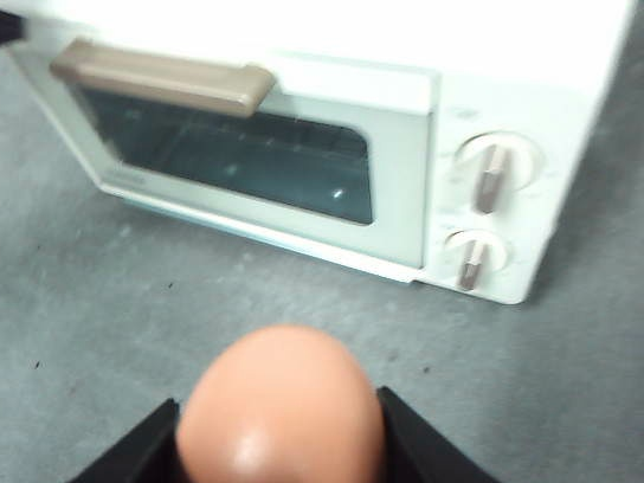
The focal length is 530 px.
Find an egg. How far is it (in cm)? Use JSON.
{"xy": [279, 480], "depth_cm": 8.5}
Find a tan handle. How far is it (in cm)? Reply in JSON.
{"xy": [234, 91], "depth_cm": 26.2}
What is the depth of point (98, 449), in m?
0.384
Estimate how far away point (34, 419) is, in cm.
40.6
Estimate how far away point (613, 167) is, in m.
0.422
